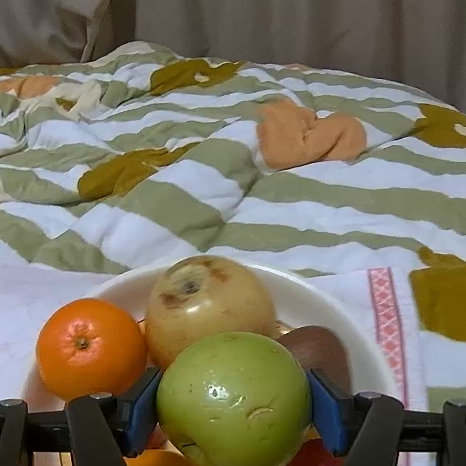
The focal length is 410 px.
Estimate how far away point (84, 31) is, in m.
1.073
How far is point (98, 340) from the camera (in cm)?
19.1
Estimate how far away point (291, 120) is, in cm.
73.9
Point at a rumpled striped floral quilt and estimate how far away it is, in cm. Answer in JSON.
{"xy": [205, 172], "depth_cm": 62.7}
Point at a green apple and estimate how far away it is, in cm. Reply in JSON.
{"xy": [233, 406], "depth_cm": 11.0}
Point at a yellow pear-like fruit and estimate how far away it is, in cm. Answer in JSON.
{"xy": [210, 305], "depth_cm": 19.5}
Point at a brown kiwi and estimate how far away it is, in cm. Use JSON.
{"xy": [319, 352], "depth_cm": 18.9}
